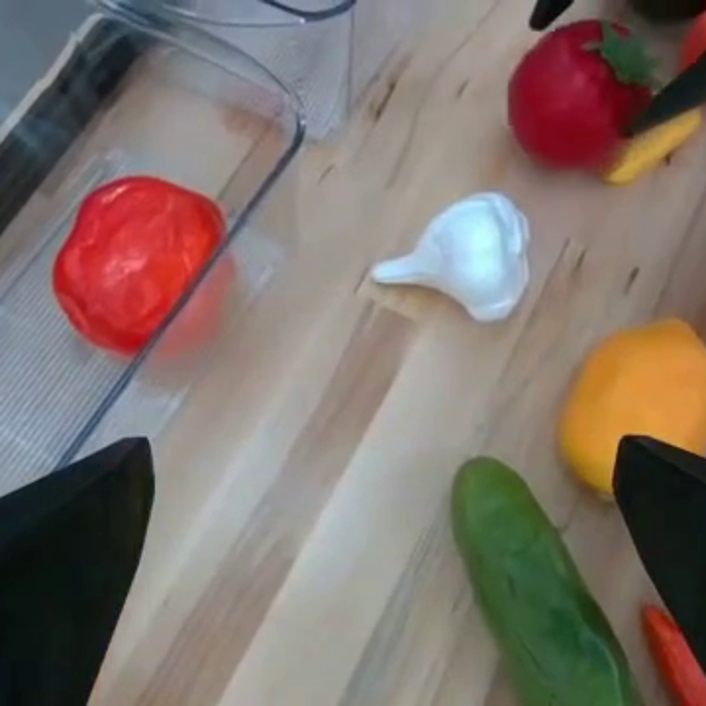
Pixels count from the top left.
> If the gripper's fingertips are the origin and the axes are the camera's (x right, y down, z forward), what are the small glossy green toy cucumber's coordinates in millimeters?
78, 90, 127
